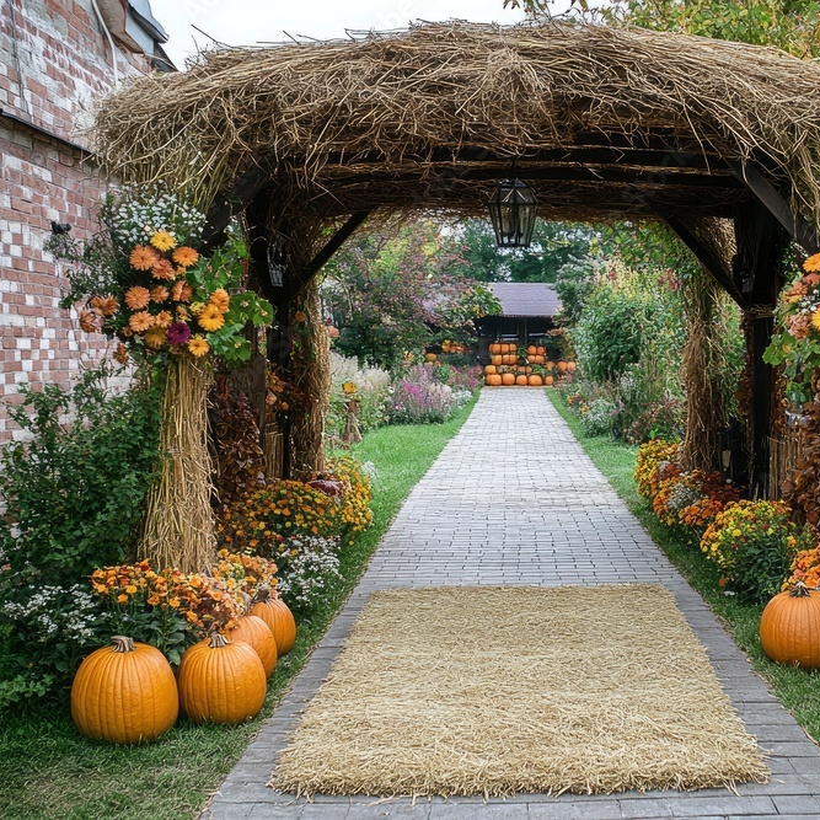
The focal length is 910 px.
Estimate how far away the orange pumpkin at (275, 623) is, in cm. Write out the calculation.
Endpoints: (255, 602), (288, 652)
Real size ~ 32.1 cm
Apparent size = sqrt((288 - 255)**2 + (652 - 602)**2) = 60 px
Distance from the camera = focal length * real size / apparent size = 910 * 32.1 / 60 = 486.9 cm
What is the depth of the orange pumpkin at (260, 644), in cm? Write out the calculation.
Endpoints: (229, 623), (274, 668)
Real size ~ 30.7 cm
Apparent size = sqrt((274 - 229)**2 + (668 - 623)**2) = 64 px
Distance from the camera = focal length * real size / apparent size = 910 * 30.7 / 64 = 436.5 cm
